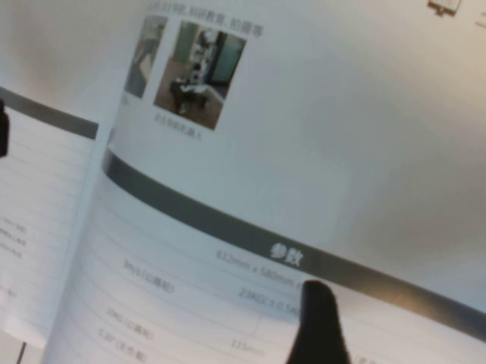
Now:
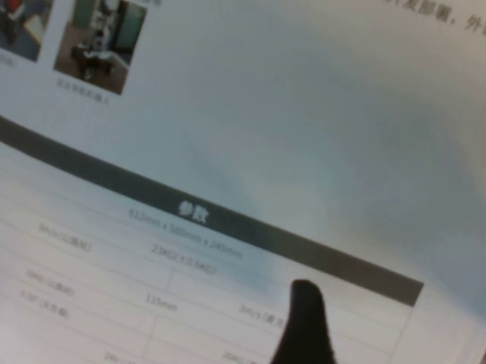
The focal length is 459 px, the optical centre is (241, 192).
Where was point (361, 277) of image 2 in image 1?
out of view
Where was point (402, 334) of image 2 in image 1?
out of view
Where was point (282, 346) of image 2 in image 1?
on the gripper
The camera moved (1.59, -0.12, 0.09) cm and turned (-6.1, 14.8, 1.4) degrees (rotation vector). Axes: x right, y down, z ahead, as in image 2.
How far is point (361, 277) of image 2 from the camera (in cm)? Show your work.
In image 1: out of view, so can't triangulate
Estimated depth ~ 13.8 cm
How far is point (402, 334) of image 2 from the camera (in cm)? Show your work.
In image 1: out of view, so can't triangulate
Estimated depth ~ 13.9 cm
